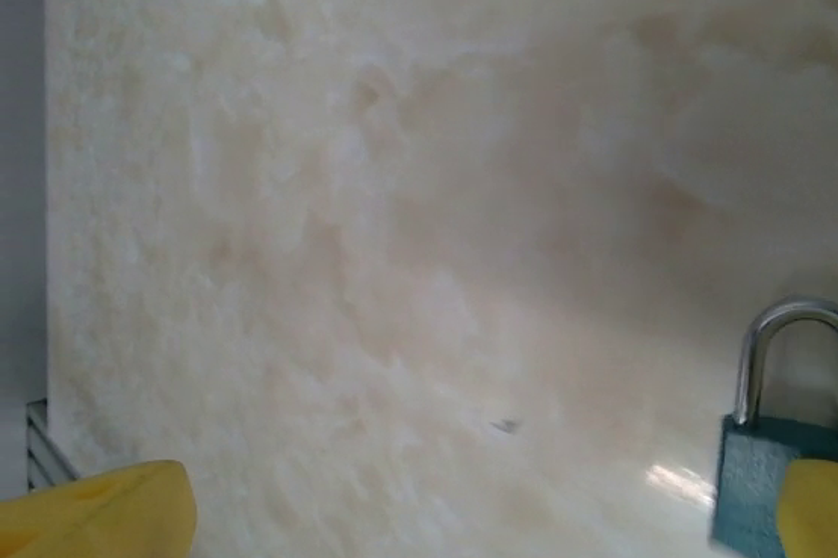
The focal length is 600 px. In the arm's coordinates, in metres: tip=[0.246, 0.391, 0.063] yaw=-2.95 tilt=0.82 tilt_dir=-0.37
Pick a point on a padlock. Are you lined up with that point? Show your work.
Padlock: at (769, 478)
Going straight down, the gripper lands at: (643, 416)
Error right in the picture ≈ 0.029 m
Error up in the picture ≈ -0.005 m
Picture right, in the arm's axes = (cos(yaw), sin(yaw)) = (cos(-2.95), sin(-2.95)) = (-0.982, -0.190)
Picture up, in the arm's axes = (-sin(yaw), cos(yaw)) = (0.190, -0.982)
Move = error right × picture right + error up × picture up = 0.029 × (-0.982, -0.190) + (-0.005) × (0.190, -0.982) = (-0.029, -0.001) m
New position = tip + move = (0.246, 0.391) + (-0.029, -0.001) = (0.217, 0.390) m
Length of the move = √((-0.029)² + (-0.001)²) = 0.029 m
Lined up (within 0.02 m)? 0.029 ≥ 0.02, so no
